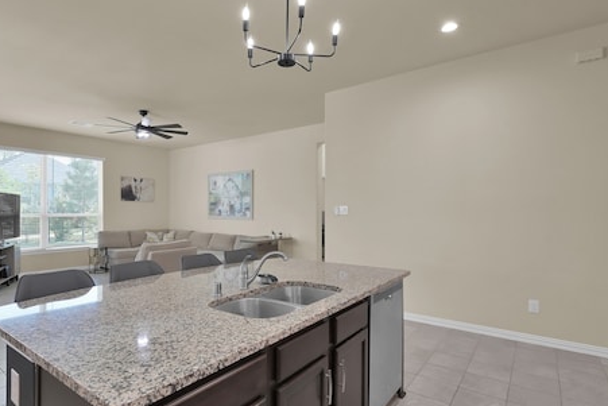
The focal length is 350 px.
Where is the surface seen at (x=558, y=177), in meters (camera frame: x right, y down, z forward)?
(2.25, -0.22, 3.48)

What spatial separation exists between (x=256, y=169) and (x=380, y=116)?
3.44 metres

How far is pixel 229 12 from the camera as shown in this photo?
2734 mm

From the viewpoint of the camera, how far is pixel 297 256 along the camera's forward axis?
6.62 metres

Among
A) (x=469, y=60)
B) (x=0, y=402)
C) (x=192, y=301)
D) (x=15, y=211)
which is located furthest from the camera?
(x=15, y=211)

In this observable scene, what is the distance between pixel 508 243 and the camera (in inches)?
145

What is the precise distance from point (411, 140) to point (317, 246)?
9.45ft

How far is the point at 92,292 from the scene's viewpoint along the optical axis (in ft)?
5.71

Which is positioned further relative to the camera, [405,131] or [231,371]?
[405,131]

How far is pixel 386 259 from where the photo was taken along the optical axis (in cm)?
427

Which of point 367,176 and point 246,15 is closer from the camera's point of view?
point 246,15

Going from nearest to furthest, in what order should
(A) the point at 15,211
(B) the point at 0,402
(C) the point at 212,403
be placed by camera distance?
(C) the point at 212,403 < (B) the point at 0,402 < (A) the point at 15,211

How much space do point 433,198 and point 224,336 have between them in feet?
10.9

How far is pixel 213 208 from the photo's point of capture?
306 inches

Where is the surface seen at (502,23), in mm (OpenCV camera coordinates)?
(1618, -1491, 3193)

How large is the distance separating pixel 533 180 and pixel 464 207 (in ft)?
2.02

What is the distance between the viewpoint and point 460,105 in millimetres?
3893

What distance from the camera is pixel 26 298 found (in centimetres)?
158

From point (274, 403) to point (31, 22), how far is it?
3357mm

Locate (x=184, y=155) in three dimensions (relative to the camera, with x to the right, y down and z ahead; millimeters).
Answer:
(-2970, -1148, 8312)

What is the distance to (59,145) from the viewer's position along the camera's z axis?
6.41 metres

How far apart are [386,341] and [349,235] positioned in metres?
2.33

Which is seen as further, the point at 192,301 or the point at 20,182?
the point at 20,182
